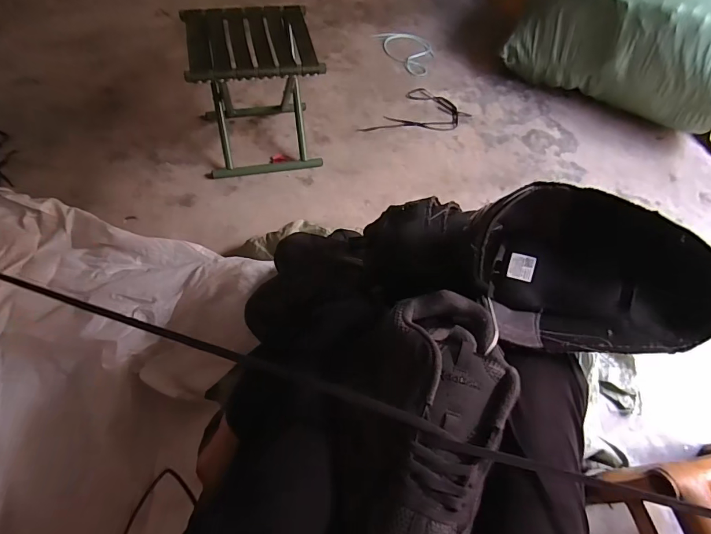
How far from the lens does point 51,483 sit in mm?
638

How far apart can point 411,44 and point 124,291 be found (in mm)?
1355

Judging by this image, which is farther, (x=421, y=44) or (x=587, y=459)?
(x=421, y=44)

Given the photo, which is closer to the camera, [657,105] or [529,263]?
[529,263]

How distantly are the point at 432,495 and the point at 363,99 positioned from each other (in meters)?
1.295

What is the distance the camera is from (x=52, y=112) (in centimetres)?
122.0

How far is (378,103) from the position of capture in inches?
53.54

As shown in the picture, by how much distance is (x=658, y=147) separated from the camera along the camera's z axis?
137.7 cm

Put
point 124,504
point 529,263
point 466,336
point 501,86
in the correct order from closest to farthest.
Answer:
point 466,336, point 529,263, point 124,504, point 501,86

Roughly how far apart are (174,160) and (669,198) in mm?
1479

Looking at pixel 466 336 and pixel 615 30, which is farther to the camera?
pixel 615 30

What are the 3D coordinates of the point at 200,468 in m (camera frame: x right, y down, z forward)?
(-0.233, 0.302, 0.587)

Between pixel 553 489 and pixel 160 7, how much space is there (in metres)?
1.943

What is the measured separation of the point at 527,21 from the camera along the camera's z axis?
1384 mm

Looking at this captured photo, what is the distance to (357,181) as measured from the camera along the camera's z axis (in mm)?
1167

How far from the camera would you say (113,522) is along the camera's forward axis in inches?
23.93

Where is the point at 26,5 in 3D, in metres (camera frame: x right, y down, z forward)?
(-1.257, -0.996, 1.522)

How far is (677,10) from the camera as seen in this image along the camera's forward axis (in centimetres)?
116.0

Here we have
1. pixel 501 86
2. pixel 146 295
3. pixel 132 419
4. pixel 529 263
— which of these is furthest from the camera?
pixel 501 86

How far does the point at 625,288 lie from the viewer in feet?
1.395

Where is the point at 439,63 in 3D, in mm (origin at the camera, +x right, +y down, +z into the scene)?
(303, -735, 1504)

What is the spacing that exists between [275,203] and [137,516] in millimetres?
756

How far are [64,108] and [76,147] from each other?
16.6 cm
